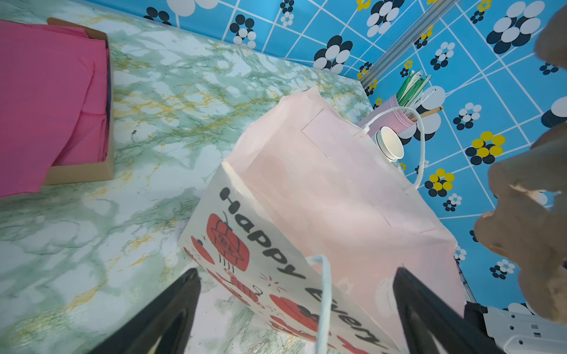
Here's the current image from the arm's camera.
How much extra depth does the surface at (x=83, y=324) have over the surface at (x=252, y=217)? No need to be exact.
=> 11 centimeters
